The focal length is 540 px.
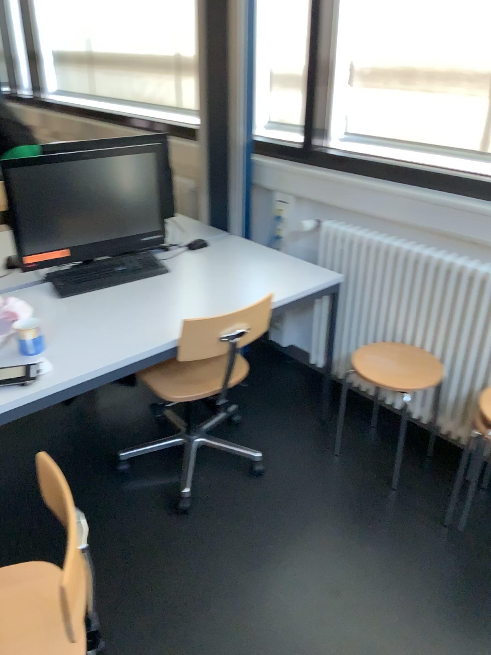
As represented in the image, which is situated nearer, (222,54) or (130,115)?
(222,54)

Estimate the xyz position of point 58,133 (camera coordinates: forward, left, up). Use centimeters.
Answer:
(382, 130, 131)

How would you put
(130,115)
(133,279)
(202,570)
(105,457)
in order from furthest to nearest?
(130,115), (105,457), (133,279), (202,570)

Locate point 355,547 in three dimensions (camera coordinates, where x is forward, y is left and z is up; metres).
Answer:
(1.88, -0.39, -0.79)

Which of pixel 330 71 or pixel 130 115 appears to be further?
pixel 130 115

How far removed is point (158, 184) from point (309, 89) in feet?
2.79

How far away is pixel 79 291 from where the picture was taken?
202 centimetres

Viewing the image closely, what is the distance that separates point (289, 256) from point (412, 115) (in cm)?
83

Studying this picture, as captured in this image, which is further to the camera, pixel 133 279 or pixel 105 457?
pixel 105 457

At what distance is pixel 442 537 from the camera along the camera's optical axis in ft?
6.32

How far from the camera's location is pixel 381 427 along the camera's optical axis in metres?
2.47

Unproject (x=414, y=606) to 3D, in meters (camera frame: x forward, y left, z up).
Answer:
(1.69, -0.53, -0.89)

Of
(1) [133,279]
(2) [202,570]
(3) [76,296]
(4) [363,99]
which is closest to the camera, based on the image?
(2) [202,570]

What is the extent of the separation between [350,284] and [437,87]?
0.87 meters

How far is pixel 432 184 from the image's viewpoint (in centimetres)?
213

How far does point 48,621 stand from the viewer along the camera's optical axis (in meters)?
1.20

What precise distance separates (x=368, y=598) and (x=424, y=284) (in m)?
1.15

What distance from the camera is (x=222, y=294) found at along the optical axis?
6.54ft

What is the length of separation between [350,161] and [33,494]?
191cm

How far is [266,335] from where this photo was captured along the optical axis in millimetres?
3105

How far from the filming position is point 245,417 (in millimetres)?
2547

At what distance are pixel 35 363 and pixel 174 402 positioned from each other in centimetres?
62

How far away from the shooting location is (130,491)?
211cm
